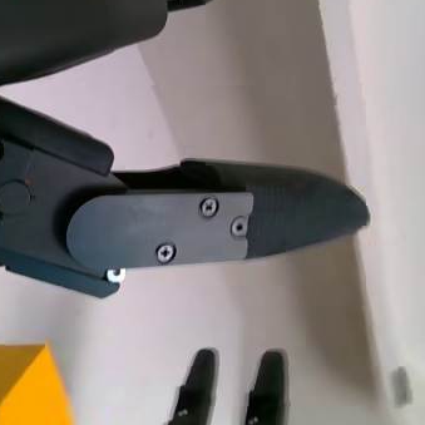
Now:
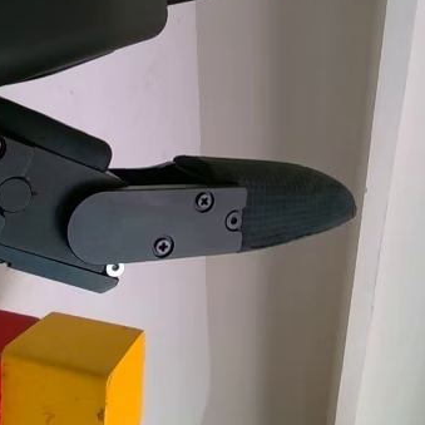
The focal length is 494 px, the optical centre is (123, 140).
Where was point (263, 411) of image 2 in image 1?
[301, 332]
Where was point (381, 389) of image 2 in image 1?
[408, 282]
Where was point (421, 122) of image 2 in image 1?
[369, 13]
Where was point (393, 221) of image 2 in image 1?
[370, 120]
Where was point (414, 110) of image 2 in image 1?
[357, 4]
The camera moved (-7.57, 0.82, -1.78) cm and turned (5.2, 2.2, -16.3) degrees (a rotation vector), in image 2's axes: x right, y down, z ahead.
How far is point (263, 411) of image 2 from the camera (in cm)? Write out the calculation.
Same point in image 1: (301, 332)
Lens distortion: small
With the camera's turn undone = (301, 332) rotated by (-5.2, -2.2, 16.3) degrees = (218, 424)
Disparity in x = 218 - 263 = -45 px
Pixels from centre = 218 - 123 = 95 px
Depth = (focal length × move right - pixels from centre × move ahead) / disparity = (494 × (-7.57) - 95 × (-1.78)) / (-45) = (-3739.58 - (-169.1)) / (-45) = -3570.48 / (-45) = 79.3 cm
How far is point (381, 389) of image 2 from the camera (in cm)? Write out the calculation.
Same point in image 1: (408, 282)
Lens distortion: small
With the camera's turn undone = (408, 282) rotated by (-5.2, -2.2, 16.3) degrees = (336, 402)
Disparity in x = 336 - 381 = -45 px
Pixels from centre = 336 - 123 = 213 px
Depth = (focal length × move right - pixels from centre × move ahead) / disparity = (494 × (-7.57) - 213 × (-1.78)) / (-45) = (-3739.58 - (-379.14)) / (-45) = -3360.44 / (-45) = 74.7 cm
